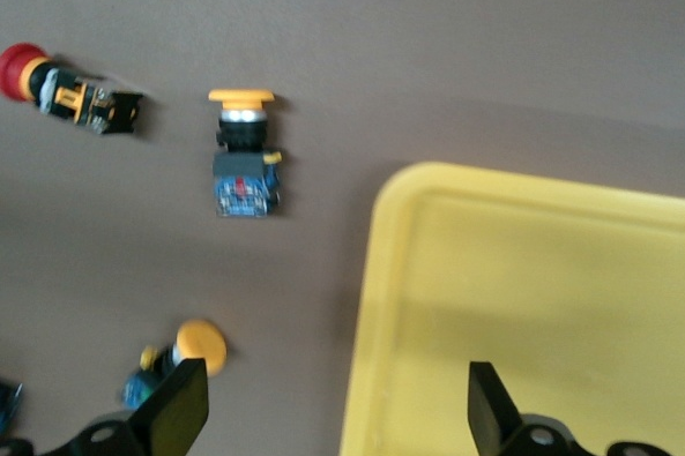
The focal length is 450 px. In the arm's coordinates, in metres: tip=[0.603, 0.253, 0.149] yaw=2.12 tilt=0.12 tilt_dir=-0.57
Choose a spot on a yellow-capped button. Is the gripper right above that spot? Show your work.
Yellow-capped button: at (201, 339)
Where the gripper would land: (374, 272)
Gap right in the image ≈ -0.124 m
Gap up in the image ≈ -0.055 m
Image right, in the arm's axes = (cos(yaw), sin(yaw)) = (cos(2.12), sin(2.12)) = (-0.522, 0.853)
Image up, in the arm's axes = (-sin(yaw), cos(yaw)) = (-0.853, -0.522)
Move = gap right * image right + gap up * image up = -0.124 * (-0.522, 0.853) + (-0.055) * (-0.853, -0.522) = (0.112, -0.077) m
Goal = tip + move = (0.603, 0.253) + (0.112, -0.077) = (0.715, 0.176) m
Length of the move = sqrt(0.112^2 + (-0.077)^2) = 0.136 m
Lined up (within 0.02 m)? 0.136 >= 0.02, so no
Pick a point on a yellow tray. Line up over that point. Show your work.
Yellow tray: at (596, 293)
Where the gripper would land: (374, 272)
Gap right in the image ≈ 0.146 m
Gap up in the image ≈ -0.022 m
Image right, in the arm's axes = (cos(yaw), sin(yaw)) = (cos(2.12), sin(2.12)) = (-0.522, 0.853)
Image up, in the arm's axes = (-sin(yaw), cos(yaw)) = (-0.853, -0.522)
Move = gap right * image right + gap up * image up = 0.146 * (-0.522, 0.853) + (-0.022) * (-0.853, -0.522) = (-0.057, 0.136) m
Goal = tip + move = (0.603, 0.253) + (-0.057, 0.136) = (0.546, 0.389) m
Length of the move = sqrt((-0.057)^2 + 0.136^2) = 0.147 m
Lined up to begin with (within 0.02 m)? 0.147 >= 0.02, so no
